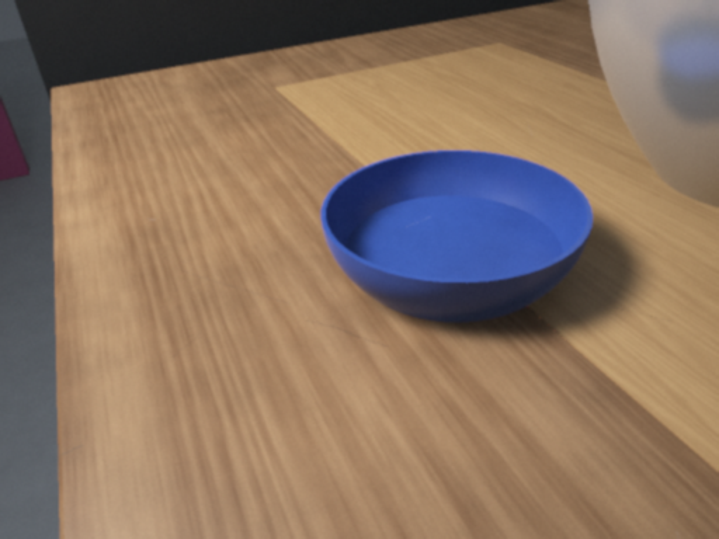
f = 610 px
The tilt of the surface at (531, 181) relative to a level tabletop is 77°.
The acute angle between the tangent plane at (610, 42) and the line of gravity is 16°.
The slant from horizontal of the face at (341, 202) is 77°.
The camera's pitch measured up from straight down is 55°.
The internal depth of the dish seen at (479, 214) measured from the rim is 24 mm.
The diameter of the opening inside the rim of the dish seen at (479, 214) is 121 mm.
